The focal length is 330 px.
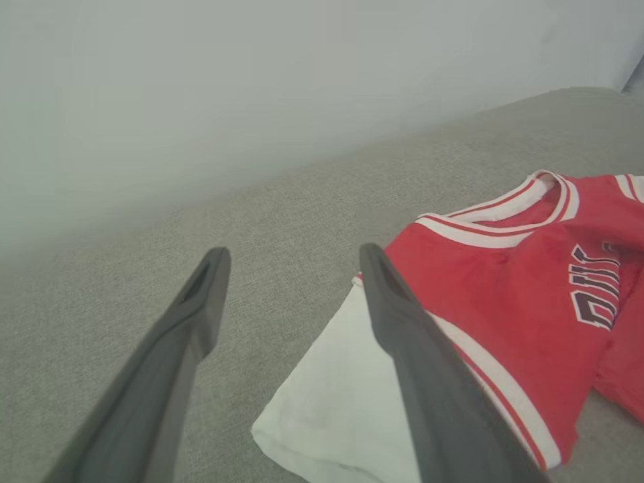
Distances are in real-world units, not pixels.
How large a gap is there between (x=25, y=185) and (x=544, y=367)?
551mm

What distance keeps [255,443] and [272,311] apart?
0.285 ft

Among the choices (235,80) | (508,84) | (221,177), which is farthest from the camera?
(508,84)

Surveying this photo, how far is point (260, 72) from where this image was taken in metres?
0.429

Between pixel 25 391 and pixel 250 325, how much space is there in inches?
6.34

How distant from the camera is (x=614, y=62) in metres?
0.821

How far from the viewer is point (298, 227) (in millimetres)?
313

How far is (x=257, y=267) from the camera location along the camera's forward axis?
0.917ft

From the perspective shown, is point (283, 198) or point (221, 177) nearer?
point (283, 198)

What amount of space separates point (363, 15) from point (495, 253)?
380 millimetres

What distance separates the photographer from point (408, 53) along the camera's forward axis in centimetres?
51.3

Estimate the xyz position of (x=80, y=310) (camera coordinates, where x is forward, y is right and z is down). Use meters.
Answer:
(0.259, -0.197, 0.057)

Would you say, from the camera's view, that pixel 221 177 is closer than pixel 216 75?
No

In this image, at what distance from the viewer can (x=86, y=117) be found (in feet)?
1.207

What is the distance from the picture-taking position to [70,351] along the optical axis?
0.234 m

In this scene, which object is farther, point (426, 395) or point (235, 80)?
point (235, 80)

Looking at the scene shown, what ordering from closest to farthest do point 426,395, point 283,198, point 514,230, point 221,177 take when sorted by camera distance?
point 426,395 → point 514,230 → point 283,198 → point 221,177

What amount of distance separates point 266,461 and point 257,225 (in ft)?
0.647

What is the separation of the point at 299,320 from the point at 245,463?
9.3 cm

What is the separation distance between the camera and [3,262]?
1.415 feet

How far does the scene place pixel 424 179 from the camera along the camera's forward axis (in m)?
0.355

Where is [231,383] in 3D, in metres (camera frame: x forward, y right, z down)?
(0.214, -0.059, 0.093)

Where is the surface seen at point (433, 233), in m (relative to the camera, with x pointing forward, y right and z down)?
(0.277, 0.093, -0.007)
